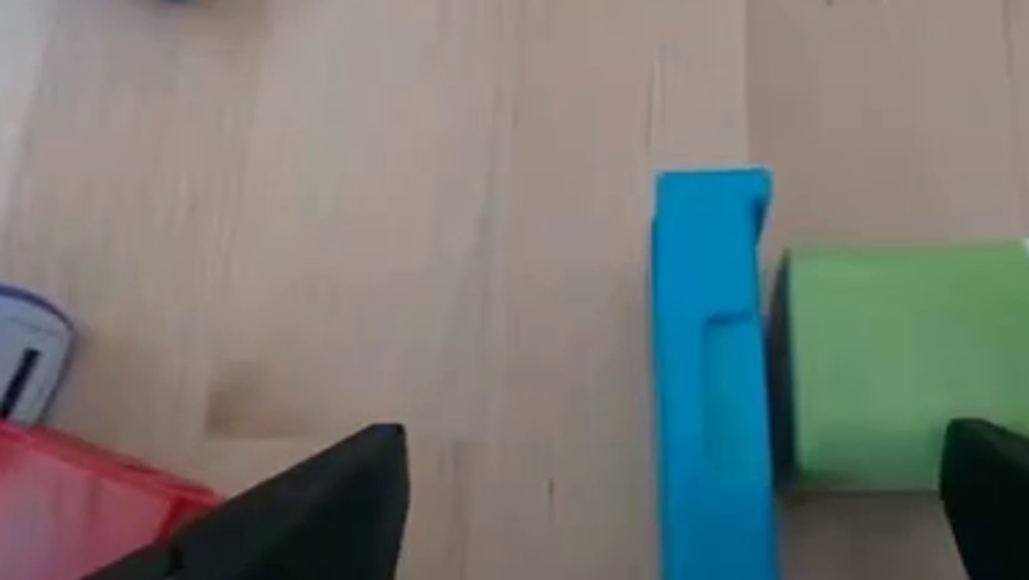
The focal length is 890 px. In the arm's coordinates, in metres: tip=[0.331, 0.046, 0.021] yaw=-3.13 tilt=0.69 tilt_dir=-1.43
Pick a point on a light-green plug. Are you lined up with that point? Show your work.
Light-green plug: pixel (830, 365)
Where the gripper would land if lowered vertically: (692, 464)
Error right in the picture ≈ 0.018 m
Error up in the picture ≈ 0.014 m
Picture right, in the arm's axes = (cos(yaw), sin(yaw)) = (cos(-3.13), sin(-3.13)) = (-1.000, -0.012)
Picture up, in the arm's axes = (-sin(yaw), cos(yaw)) = (0.012, -1.000)
Move = error right × picture right + error up × picture up = 0.018 × (-1.000, -0.012) + 0.014 × (0.012, -1.000) = (-0.018, -0.014) m
New position = tip + move = (0.331, 0.046) + (-0.018, -0.014) = (0.313, 0.032) m
Length of the move = √((-0.018)² + (-0.014)²) = 0.023 m
Lined up (within 0.02 m)? 0.023 ≥ 0.02, so no
